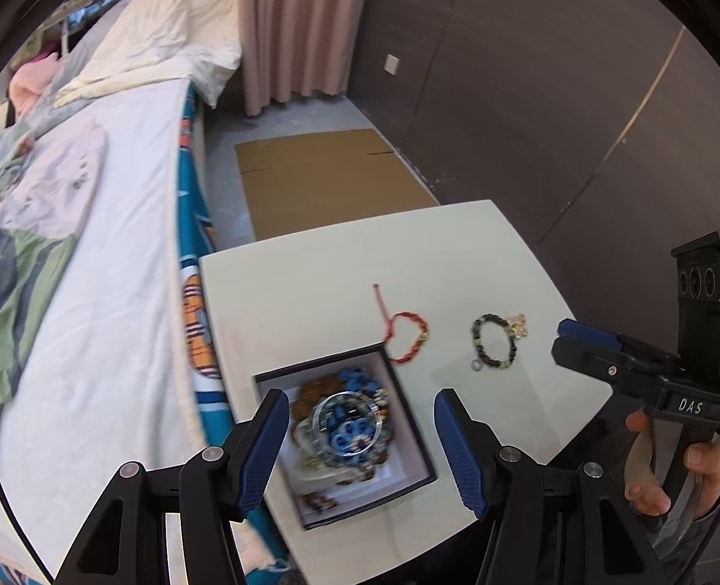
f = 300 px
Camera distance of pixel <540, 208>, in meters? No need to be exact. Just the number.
0.71
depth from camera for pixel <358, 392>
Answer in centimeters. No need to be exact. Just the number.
23
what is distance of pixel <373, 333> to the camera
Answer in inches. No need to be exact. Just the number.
12
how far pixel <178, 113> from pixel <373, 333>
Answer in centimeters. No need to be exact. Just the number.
65
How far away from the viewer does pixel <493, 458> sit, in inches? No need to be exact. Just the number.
3
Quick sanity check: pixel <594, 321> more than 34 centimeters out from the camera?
Yes.
